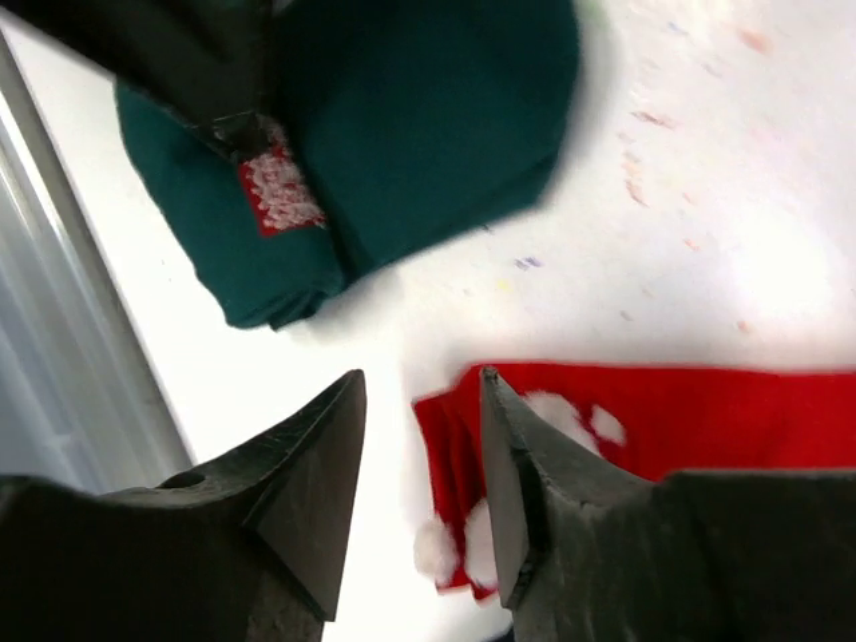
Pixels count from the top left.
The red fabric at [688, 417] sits 0.078 m from the gripper's fingertips.
